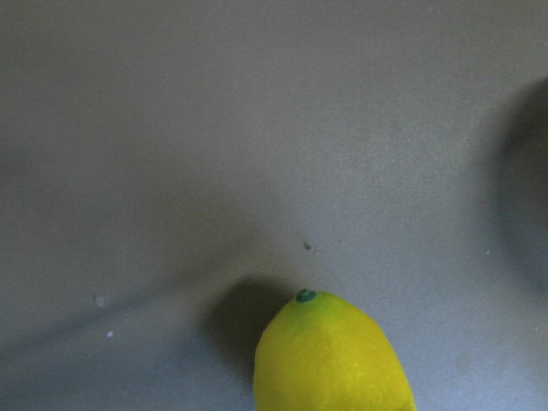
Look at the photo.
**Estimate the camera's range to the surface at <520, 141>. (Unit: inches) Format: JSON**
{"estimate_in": 8.4}

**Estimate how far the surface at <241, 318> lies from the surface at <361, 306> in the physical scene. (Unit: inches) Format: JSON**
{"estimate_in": 2.4}

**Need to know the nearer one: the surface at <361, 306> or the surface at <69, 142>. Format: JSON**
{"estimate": "surface at <69, 142>"}

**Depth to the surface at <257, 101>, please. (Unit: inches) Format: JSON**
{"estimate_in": 6.9}

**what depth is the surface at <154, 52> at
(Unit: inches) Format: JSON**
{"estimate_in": 6.4}

